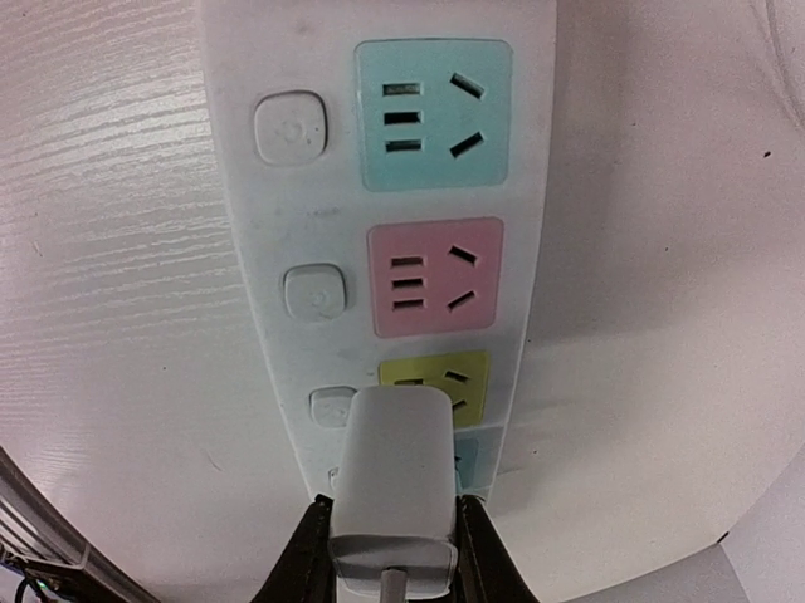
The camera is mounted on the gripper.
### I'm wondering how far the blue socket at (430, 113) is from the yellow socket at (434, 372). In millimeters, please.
74 millimeters

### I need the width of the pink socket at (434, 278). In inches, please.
1.3 inches

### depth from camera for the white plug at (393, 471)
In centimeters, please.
8.6 centimeters

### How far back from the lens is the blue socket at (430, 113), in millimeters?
86 millimeters

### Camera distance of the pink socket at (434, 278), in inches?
4.3 inches

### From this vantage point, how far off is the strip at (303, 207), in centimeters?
9.5 centimeters

